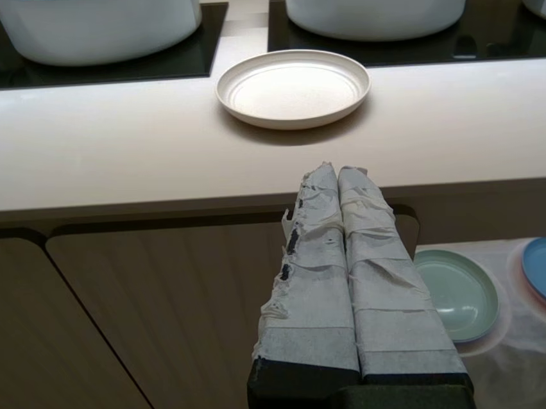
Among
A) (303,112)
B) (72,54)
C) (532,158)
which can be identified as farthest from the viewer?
(72,54)

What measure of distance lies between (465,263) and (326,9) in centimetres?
54.5

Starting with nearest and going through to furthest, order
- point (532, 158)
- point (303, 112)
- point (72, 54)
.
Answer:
1. point (532, 158)
2. point (303, 112)
3. point (72, 54)

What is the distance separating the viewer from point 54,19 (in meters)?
0.613

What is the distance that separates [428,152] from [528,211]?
125 millimetres

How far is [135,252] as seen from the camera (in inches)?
18.27

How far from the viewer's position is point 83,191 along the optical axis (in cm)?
44.8

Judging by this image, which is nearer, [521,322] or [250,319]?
[250,319]

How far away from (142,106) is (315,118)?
24.9 centimetres

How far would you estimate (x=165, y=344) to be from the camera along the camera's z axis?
1.939 ft

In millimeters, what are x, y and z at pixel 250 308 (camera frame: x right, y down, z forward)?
(-28, 134, 533)

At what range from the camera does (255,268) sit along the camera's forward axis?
1.575 feet

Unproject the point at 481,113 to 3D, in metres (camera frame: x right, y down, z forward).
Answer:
(0.260, -0.114, 0.499)

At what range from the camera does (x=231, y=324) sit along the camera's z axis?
0.557 metres

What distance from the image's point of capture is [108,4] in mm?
605

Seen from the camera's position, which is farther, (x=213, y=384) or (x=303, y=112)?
(x=213, y=384)

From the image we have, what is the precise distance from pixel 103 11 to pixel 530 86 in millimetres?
605

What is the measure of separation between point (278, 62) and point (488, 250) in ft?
1.976

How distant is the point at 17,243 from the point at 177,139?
0.204 meters

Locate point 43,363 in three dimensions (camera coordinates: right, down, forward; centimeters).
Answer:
(-33.7, 23.6, 63.4)

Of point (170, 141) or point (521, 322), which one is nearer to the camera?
point (170, 141)

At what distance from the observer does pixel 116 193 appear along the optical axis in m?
0.439

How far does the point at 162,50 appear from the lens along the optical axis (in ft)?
2.359
